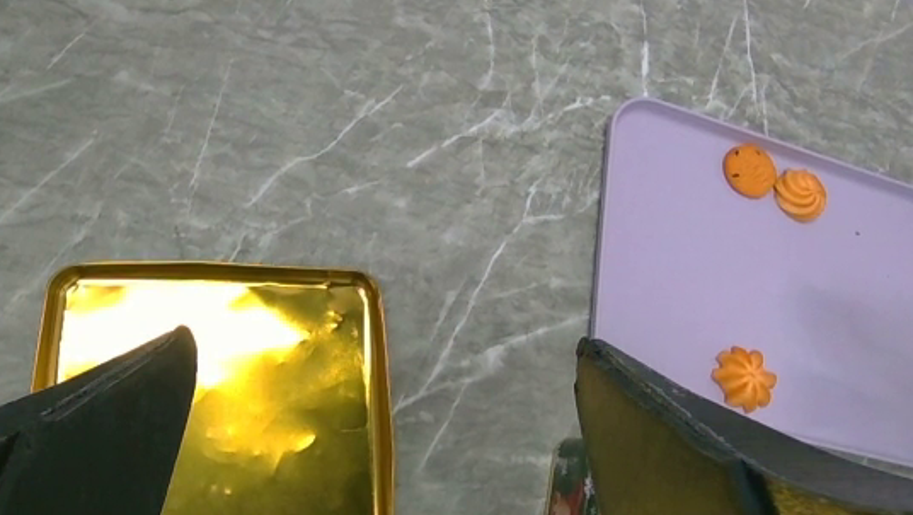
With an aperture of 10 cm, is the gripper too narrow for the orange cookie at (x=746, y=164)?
no
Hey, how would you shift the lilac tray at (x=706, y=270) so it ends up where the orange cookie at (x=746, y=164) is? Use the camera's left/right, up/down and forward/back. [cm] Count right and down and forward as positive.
[4, -8, 3]
